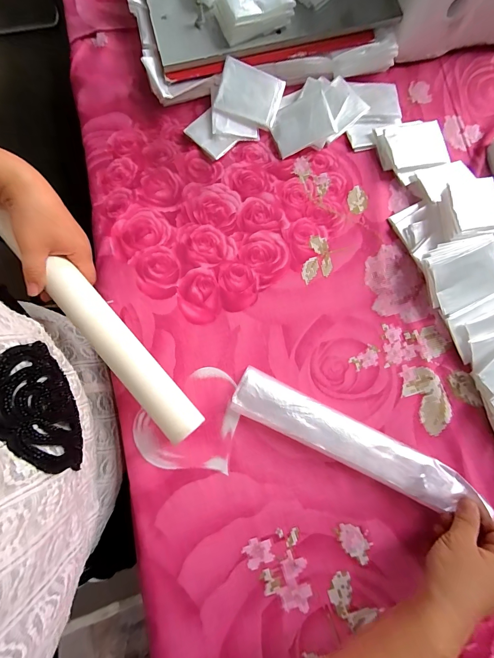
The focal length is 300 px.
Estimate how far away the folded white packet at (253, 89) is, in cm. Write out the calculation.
Opposite edges: (219, 83), (279, 106)
Physical size ≈ 8.8 cm
Apparent size = sqrt((279 - 219)^2 + (106 - 83)^2) = 64 px
Depth = focal length * physical size / apparent size = 300 * 8.8 / 64 = 41.2 cm
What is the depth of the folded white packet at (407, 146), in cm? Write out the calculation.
Opposite edges: (377, 154), (444, 139)
Physical size ≈ 9.6 cm
Apparent size = sqrt((444 - 377)^2 + (154 - 139)^2) = 69 px
Depth = focal length * physical size / apparent size = 300 * 9.6 / 69 = 41.7 cm
